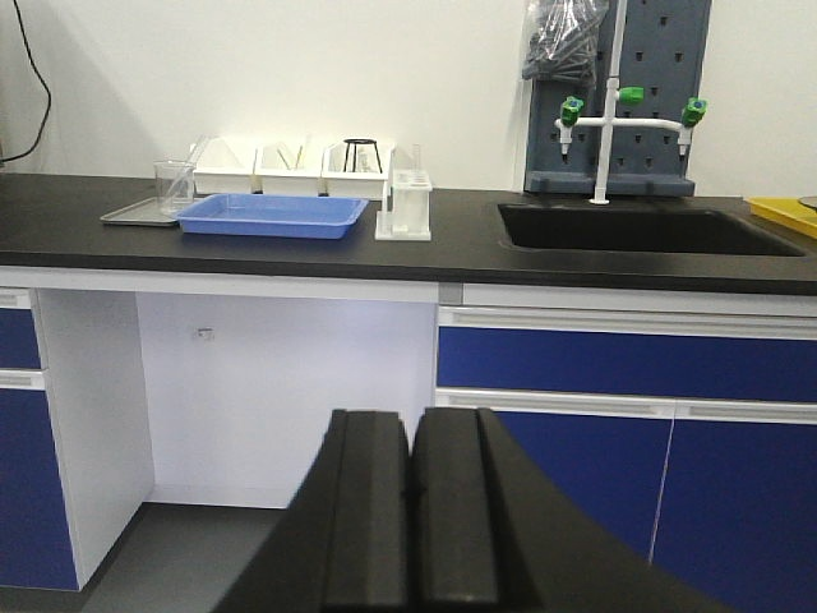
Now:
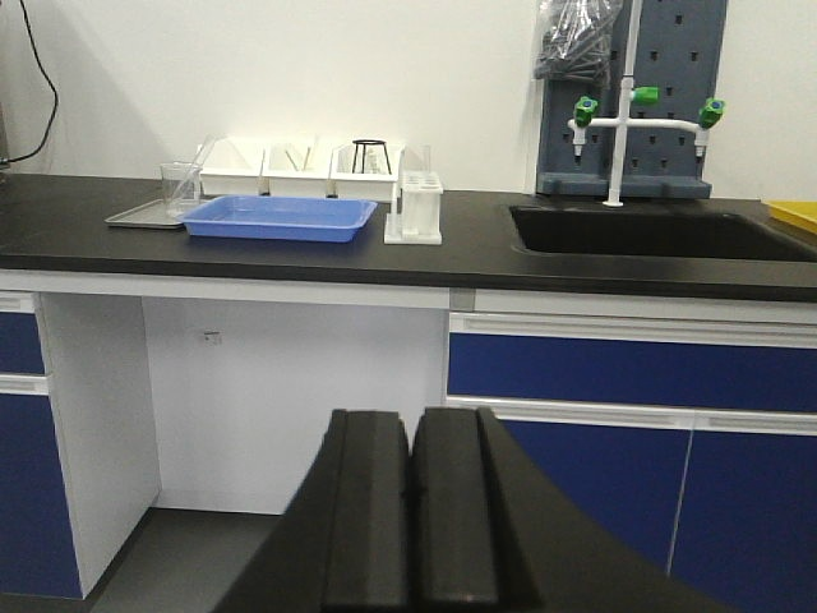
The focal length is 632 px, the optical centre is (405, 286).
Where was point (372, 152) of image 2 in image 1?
[362, 151]
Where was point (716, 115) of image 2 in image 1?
[698, 114]
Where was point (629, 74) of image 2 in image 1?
[615, 75]
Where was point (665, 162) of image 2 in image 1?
[650, 161]
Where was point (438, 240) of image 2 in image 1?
[427, 237]
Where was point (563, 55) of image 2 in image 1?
[550, 56]
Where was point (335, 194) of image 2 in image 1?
[326, 192]
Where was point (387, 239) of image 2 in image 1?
[378, 236]
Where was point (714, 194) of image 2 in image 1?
[697, 192]
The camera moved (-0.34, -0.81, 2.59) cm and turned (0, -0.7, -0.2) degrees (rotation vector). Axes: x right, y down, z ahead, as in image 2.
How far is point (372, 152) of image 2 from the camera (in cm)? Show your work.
Match in image 1: (362, 151)
Lens distortion: small
Corrected for the turn = (362, 151) rotated by (0, 0.7, 0.2) degrees = (370, 151)
Parallax in x = 370 − 372 = -2 px, too small to triangulate
Depth ≈ 149.0 cm
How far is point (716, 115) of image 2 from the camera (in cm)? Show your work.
Match in image 1: (698, 114)
Lens distortion: small
Corrected for the turn = (698, 114) rotated by (0, 0.7, 0.2) degrees = (708, 114)
Parallax in x = 708 − 716 = -8 px, too small to triangulate
Depth ≈ 120.5 cm
